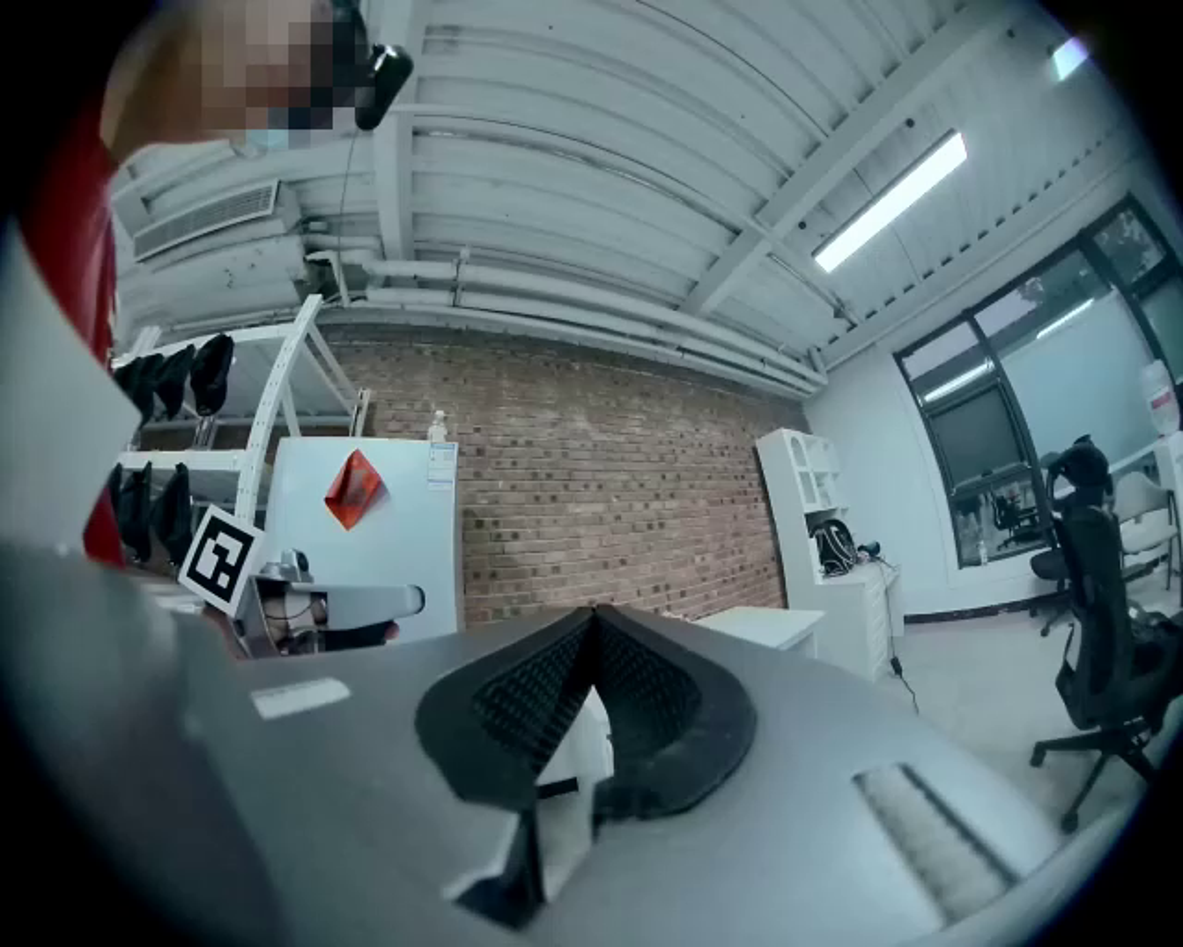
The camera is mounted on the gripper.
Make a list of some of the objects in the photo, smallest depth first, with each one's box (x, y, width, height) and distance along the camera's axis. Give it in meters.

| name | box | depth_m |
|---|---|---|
| red cloth | [325, 449, 58, 82] | 0.553 |
| white table | [697, 607, 129, 51] | 0.991 |

